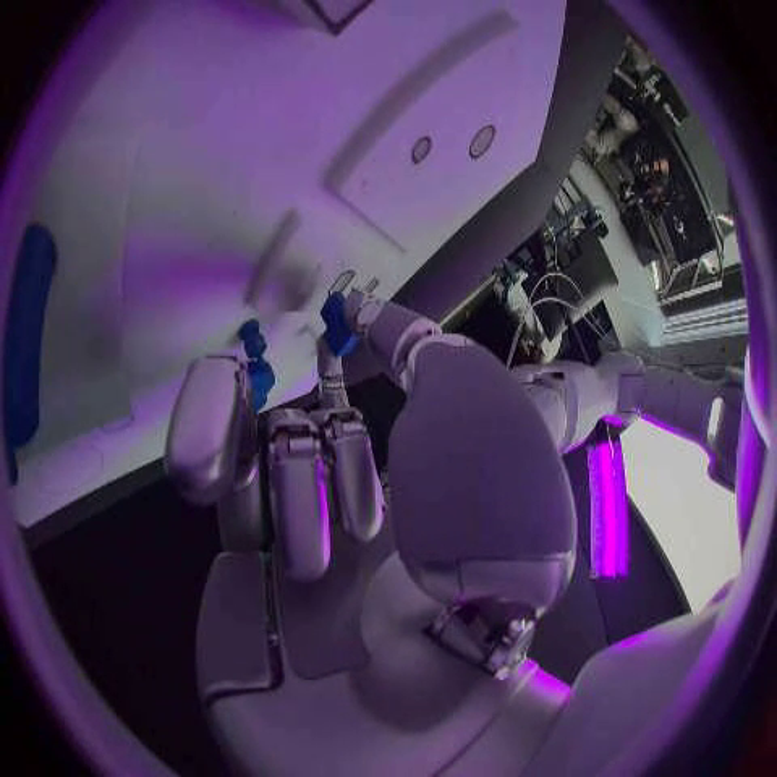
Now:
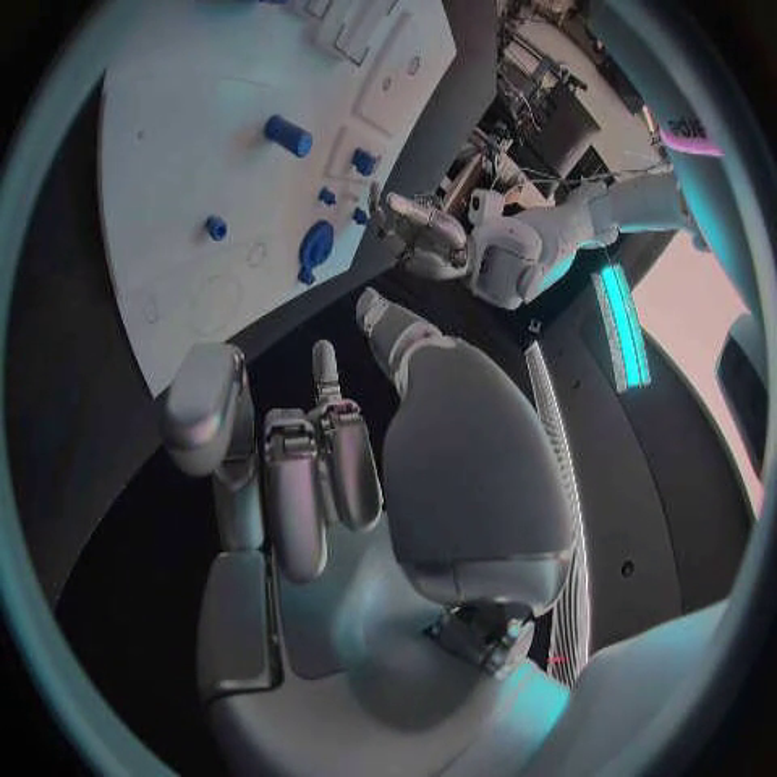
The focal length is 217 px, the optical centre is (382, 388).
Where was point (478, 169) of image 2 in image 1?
[489, 289]
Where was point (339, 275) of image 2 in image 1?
[294, 398]
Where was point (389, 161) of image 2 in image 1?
[392, 284]
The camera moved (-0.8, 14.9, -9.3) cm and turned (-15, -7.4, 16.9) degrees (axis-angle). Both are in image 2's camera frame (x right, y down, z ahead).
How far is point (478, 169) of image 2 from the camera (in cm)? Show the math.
Match in image 1: (489, 289)
Lens distortion: too large to triangulate
Estimated depth ≈ 125.3 cm
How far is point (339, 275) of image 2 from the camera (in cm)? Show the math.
Match in image 1: (294, 398)
Lens distortion: too large to triangulate
Estimated depth ≈ 42.9 cm
